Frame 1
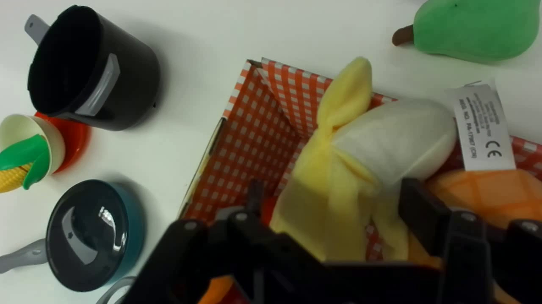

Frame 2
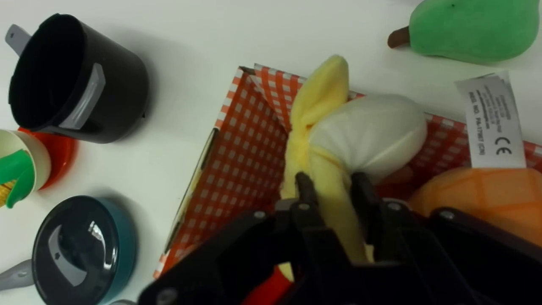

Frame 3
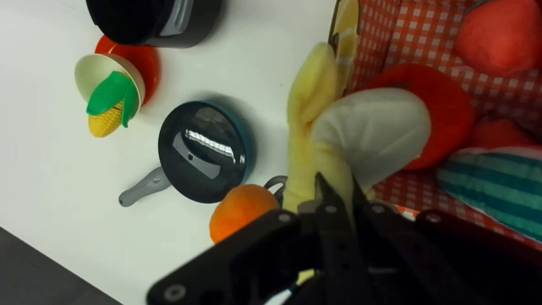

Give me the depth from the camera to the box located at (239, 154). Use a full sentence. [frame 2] From the lens, the box located at (239, 154) is about 23.4 cm away.
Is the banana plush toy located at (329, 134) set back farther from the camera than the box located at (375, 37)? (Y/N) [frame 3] N
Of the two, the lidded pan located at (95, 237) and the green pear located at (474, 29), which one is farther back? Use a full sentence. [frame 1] Between the green pear located at (474, 29) and the lidded pan located at (95, 237), the one that lies farther from the camera is the lidded pan.
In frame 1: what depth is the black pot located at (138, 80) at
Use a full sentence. The black pot located at (138, 80) lies at roughly 31.2 cm from the camera.
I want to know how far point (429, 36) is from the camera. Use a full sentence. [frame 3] Looking through the camera, point (429, 36) is about 28.6 cm away.
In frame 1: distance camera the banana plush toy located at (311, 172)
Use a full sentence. The picture puts the banana plush toy located at (311, 172) at a depth of 17.4 cm.
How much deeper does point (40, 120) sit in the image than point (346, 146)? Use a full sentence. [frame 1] Seen from the camera, point (40, 120) lies further off than point (346, 146) by about 18.8 cm.
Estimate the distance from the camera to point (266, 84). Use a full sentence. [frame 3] Measured from the camera, point (266, 84) is 35.6 cm away.
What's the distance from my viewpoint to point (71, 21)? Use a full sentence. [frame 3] From where the picture was taken, point (71, 21) is about 44.1 cm away.
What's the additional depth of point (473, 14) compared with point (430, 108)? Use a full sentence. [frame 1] Seen from the camera, point (473, 14) lies further off than point (430, 108) by about 6.2 cm.
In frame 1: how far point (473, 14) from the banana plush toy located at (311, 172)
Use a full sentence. The actual distance between point (473, 14) and the banana plush toy located at (311, 172) is close to 17.8 cm.
